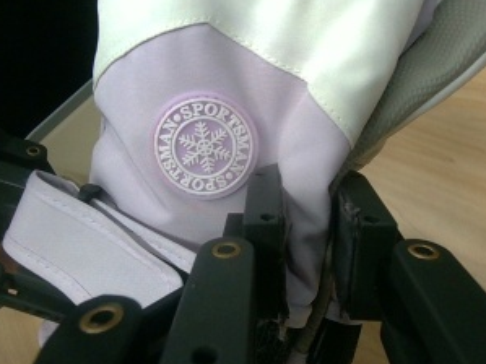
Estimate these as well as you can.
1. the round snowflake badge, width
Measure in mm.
The breadth of the round snowflake badge is about 25 millimeters.
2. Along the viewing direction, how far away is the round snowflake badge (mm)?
Relative to the camera, the round snowflake badge sits at a depth of 89 millimeters.
